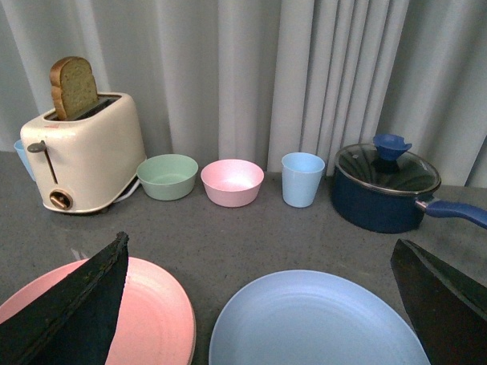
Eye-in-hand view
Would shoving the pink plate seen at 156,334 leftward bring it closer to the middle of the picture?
No
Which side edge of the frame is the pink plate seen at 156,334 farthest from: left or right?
Right
